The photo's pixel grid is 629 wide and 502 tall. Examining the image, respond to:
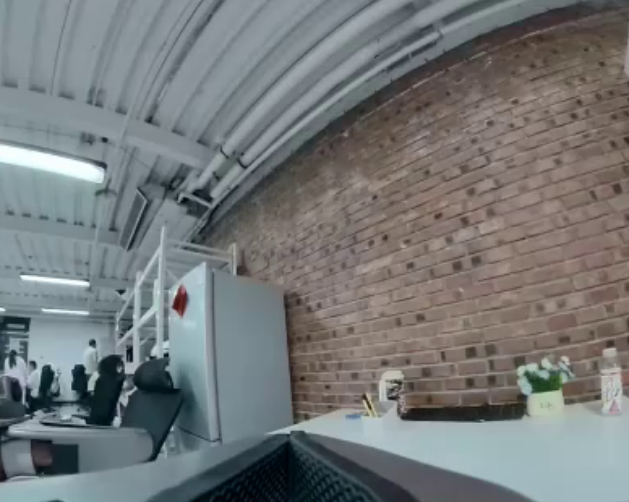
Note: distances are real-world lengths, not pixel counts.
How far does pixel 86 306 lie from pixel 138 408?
12.962 feet

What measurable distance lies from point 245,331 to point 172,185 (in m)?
1.95

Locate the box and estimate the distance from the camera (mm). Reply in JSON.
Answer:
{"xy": [375, 408], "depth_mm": 764}

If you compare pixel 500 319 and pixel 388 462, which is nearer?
pixel 388 462

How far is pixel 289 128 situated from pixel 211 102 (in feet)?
2.15

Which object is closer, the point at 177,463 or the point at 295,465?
the point at 177,463

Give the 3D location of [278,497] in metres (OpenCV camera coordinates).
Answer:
(-0.014, 0.103, 0.070)

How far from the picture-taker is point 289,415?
114.4 centimetres

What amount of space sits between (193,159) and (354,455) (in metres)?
2.29

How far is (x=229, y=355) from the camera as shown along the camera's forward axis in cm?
102.1

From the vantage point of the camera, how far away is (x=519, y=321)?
734 millimetres

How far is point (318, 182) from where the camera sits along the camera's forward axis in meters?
1.60

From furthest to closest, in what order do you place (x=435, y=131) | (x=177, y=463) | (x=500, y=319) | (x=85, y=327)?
(x=85, y=327), (x=435, y=131), (x=500, y=319), (x=177, y=463)

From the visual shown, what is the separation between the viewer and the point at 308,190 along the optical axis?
5.399ft

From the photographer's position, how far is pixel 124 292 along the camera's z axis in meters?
3.69

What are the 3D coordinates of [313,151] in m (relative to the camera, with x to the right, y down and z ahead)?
(0.000, -0.693, 1.718)

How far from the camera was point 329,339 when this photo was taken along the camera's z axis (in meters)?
1.24

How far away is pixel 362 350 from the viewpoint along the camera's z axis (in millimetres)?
1101
